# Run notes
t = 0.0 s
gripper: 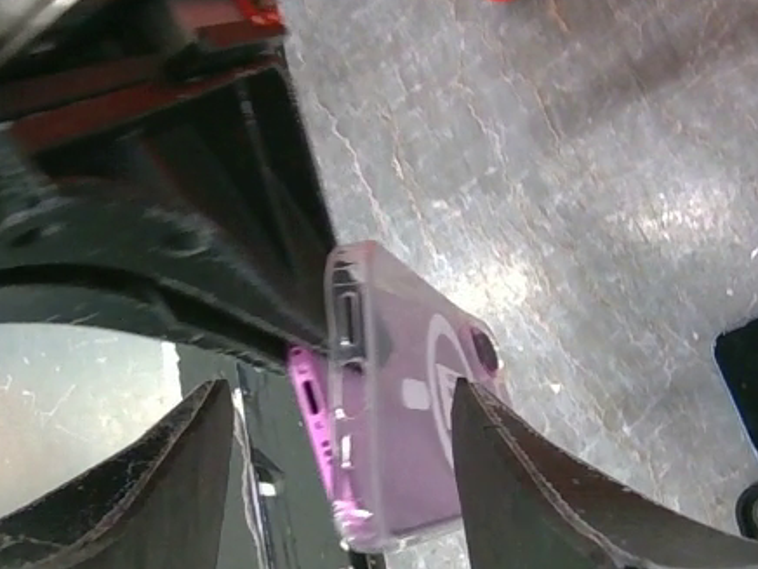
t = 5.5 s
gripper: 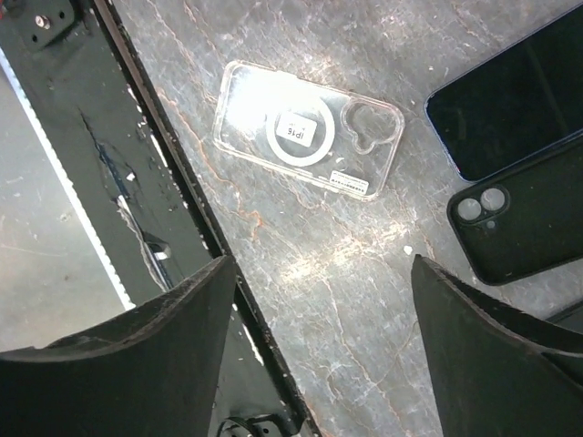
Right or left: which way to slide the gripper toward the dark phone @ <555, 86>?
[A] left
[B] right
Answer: [B] right
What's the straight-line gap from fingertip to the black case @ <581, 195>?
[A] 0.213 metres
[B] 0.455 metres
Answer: [A] 0.213 metres
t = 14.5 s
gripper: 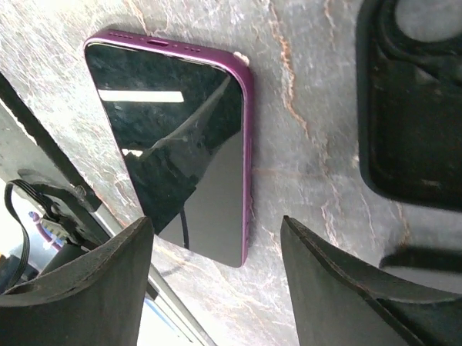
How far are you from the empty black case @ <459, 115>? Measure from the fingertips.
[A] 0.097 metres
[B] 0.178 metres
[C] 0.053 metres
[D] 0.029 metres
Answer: [A] 0.097 metres
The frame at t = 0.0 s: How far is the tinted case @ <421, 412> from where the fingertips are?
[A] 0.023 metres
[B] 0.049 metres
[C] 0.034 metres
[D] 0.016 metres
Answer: [B] 0.049 metres
